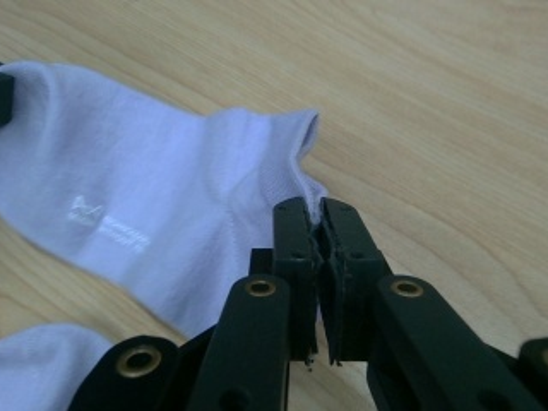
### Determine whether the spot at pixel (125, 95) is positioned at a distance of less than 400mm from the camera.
yes

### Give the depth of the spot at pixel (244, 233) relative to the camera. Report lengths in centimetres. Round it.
13cm

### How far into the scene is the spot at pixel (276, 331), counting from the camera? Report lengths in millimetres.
58mm

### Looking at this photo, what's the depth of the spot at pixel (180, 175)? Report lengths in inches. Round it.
6in

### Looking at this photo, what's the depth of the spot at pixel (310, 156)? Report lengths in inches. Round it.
7in

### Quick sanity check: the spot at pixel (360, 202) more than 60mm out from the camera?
yes

